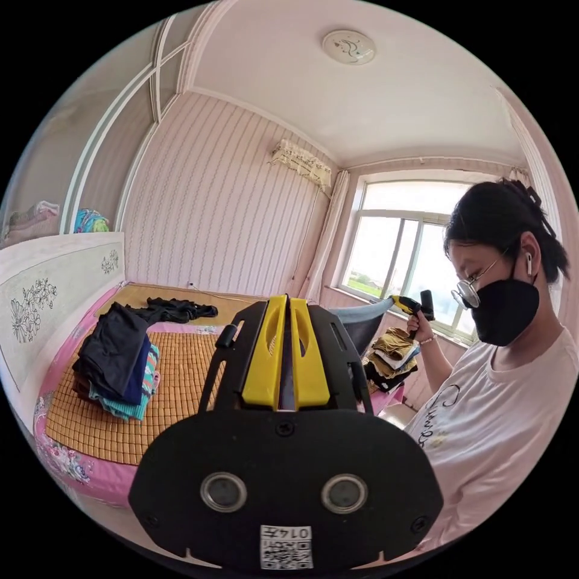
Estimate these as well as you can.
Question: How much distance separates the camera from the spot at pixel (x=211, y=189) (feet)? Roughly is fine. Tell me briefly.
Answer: Roughly 5 ft from the viewpoint.

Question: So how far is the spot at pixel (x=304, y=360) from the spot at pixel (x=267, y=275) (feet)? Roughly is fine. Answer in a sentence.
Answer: I'd say 8 ft.

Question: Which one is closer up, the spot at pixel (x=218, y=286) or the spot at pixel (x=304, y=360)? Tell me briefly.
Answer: Going with the spot at pixel (x=304, y=360).

